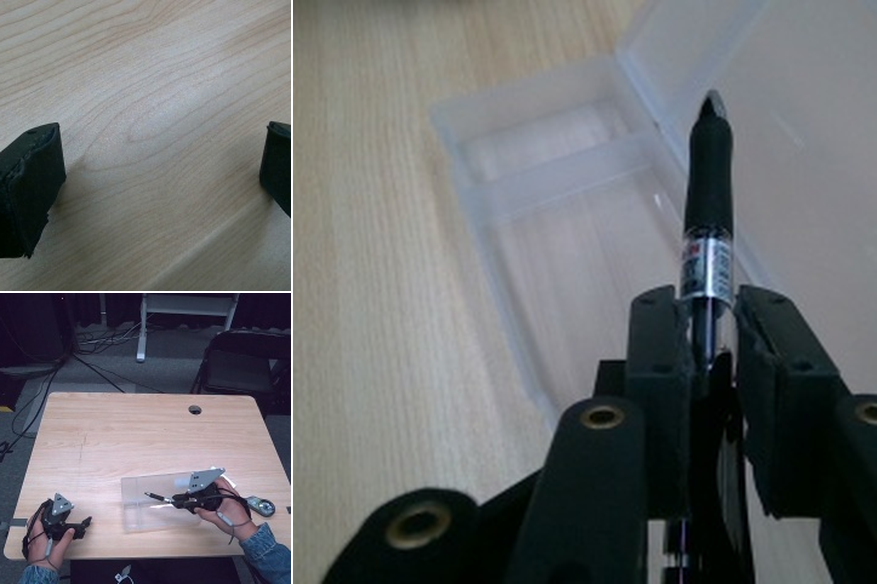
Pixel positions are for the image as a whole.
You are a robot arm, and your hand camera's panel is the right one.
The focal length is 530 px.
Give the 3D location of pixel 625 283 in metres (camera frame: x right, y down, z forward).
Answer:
(0.014, -0.003, 0.178)

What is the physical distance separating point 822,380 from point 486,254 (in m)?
0.14

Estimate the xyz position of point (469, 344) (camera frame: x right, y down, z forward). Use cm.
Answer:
(-3.6, 1.7, 17.5)

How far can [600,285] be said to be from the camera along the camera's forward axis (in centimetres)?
17.9

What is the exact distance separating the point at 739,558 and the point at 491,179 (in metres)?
0.16

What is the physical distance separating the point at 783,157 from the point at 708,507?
15.3 centimetres

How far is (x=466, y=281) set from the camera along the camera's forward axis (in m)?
0.19

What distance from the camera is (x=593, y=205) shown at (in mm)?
194

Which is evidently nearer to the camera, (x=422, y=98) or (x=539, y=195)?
(x=539, y=195)

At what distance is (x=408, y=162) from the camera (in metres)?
0.21

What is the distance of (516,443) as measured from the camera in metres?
0.16

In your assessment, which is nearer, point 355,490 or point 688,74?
point 355,490

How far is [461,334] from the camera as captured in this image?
17.7 centimetres

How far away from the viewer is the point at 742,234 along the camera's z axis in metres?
0.18

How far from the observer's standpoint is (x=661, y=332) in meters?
0.08

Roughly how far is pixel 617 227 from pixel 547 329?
4.5 centimetres

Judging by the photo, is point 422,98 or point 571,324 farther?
point 422,98
